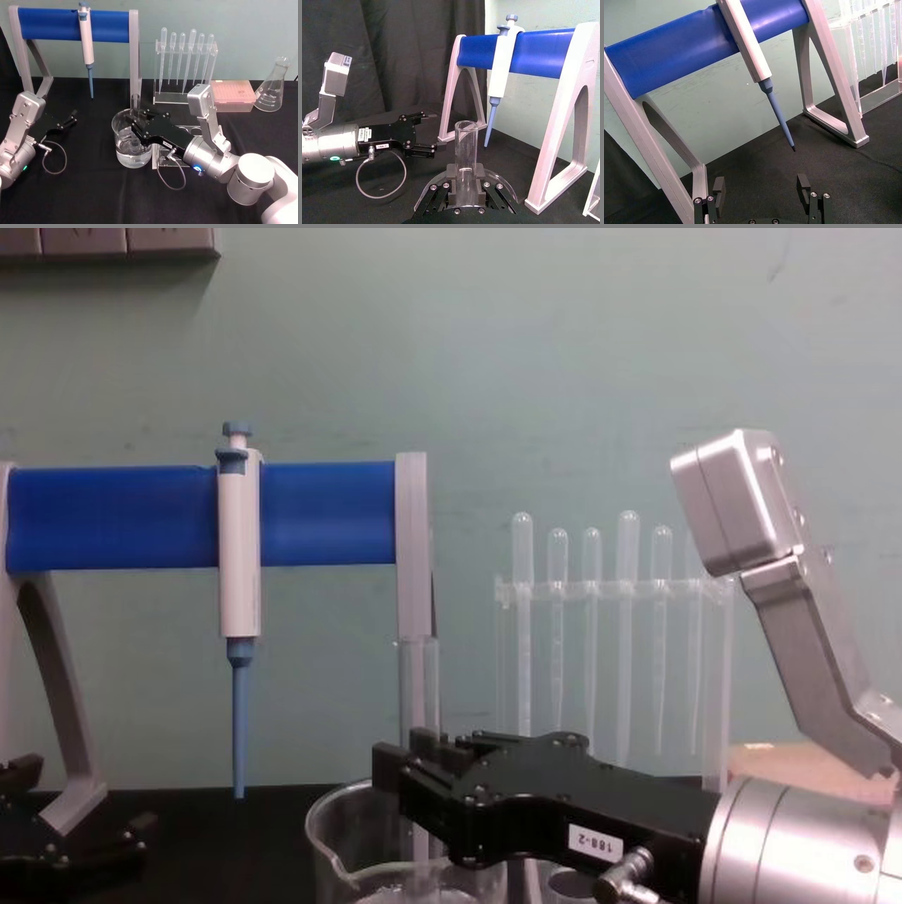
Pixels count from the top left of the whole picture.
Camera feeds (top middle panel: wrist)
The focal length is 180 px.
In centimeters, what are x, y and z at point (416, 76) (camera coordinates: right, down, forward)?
(-14.4, -15.0, 77.7)

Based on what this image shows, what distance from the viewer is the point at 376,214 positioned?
31.1 cm

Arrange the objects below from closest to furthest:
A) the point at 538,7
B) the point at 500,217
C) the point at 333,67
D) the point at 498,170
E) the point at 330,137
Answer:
the point at 500,217 → the point at 333,67 → the point at 330,137 → the point at 498,170 → the point at 538,7

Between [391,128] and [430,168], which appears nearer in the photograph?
[391,128]

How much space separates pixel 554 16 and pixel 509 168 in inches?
21.21

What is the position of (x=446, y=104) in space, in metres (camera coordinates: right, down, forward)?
(-0.011, -0.020, 0.491)

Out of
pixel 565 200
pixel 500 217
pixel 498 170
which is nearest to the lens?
pixel 500 217

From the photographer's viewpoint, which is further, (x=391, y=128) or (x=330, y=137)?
(x=391, y=128)

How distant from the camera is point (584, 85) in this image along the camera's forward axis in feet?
0.87

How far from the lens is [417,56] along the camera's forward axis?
29.47 inches

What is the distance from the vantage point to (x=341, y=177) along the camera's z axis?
39.3cm

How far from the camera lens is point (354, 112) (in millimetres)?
686

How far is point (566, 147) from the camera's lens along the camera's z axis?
708 millimetres

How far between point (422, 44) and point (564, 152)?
71.2 cm

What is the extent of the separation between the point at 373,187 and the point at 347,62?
0.833 feet

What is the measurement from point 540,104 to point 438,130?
449 millimetres

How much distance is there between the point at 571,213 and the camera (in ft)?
0.97

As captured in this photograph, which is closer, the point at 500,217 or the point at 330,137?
the point at 500,217

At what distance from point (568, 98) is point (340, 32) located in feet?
2.15

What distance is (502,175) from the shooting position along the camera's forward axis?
39.4cm

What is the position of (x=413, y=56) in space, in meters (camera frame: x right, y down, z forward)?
(-0.151, -0.225, 0.742)

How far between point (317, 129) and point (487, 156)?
350 mm

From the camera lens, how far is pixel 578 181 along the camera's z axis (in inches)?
14.03
